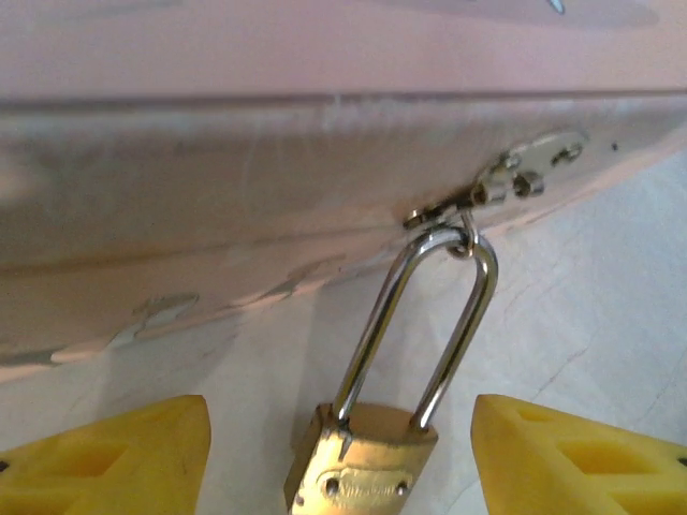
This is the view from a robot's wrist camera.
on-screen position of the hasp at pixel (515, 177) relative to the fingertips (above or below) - Above
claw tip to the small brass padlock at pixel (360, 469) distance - 11mm
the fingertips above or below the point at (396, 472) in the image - Above
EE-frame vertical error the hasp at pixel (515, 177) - Up: 54mm
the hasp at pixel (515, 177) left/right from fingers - Right: 29mm
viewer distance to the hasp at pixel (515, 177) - 69mm
